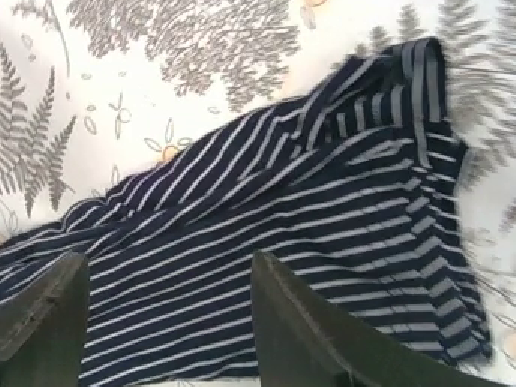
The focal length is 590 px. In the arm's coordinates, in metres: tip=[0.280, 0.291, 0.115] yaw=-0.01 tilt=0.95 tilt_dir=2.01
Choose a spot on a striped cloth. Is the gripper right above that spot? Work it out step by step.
Striped cloth: pixel (335, 177)
Spot straight below the gripper: (285, 232)
Gap right in the image ≈ 0.019 m
Gap up in the image ≈ 0.021 m
Image right, in the arm's axes = (cos(yaw), sin(yaw)) = (cos(-0.01), sin(-0.01)) = (1.000, -0.010)
Image up, in the arm's axes = (-sin(yaw), cos(yaw)) = (0.010, 1.000)
Move = gap right × image right + gap up × image up = 0.019 × (1.000, -0.010) + 0.021 × (0.010, 1.000) = (0.019, 0.021) m
Goal = tip + move = (0.280, 0.291) + (0.019, 0.021) = (0.299, 0.312) m
Distance to move = √(0.019² + 0.021²) = 0.028 m
Lined up (within 0.02 m)? 0.028 ≥ 0.02, so no
